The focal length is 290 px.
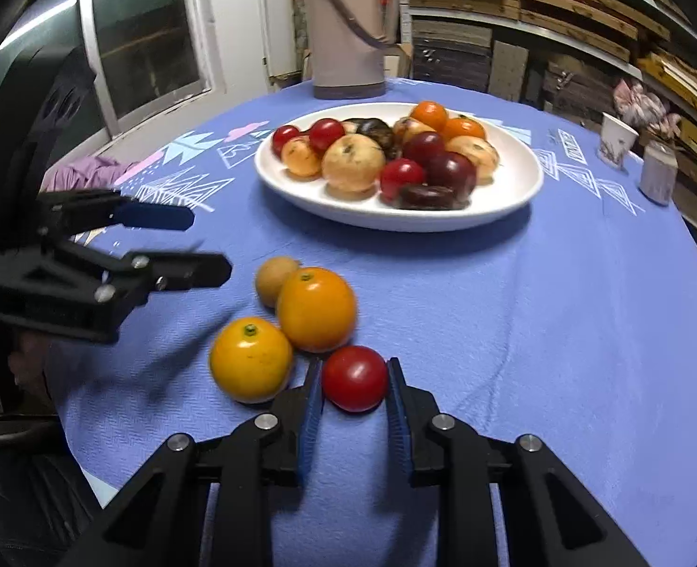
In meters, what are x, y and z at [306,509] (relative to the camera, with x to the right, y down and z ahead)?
(-0.017, 0.088, 0.088)

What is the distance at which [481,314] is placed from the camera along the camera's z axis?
147mm

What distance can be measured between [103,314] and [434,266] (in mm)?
170

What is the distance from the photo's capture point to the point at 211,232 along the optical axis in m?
0.216

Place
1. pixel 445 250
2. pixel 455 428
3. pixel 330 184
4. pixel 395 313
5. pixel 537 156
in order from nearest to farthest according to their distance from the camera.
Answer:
1. pixel 455 428
2. pixel 395 313
3. pixel 445 250
4. pixel 330 184
5. pixel 537 156

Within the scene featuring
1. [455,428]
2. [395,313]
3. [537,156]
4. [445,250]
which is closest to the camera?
[455,428]

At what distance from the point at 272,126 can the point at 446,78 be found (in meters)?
1.227

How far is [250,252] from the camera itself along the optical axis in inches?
7.61

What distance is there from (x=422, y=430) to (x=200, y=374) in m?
0.115

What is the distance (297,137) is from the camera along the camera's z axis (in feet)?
0.744

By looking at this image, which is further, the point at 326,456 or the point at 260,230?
the point at 260,230

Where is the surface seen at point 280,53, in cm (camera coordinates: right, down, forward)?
(-39.4, -133.4, 125.3)

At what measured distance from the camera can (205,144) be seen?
15.24 inches

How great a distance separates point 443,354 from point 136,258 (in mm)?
146

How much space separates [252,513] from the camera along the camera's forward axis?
4.3 centimetres

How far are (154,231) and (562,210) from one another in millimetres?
388

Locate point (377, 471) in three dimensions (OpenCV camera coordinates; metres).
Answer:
(0.012, 0.075, 0.098)

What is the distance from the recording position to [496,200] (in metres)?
0.206

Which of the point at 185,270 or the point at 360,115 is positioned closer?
the point at 185,270

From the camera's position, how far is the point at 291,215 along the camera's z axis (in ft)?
0.723

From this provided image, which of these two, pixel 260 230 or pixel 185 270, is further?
pixel 260 230

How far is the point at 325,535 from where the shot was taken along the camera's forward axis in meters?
0.079

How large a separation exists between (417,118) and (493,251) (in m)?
0.173
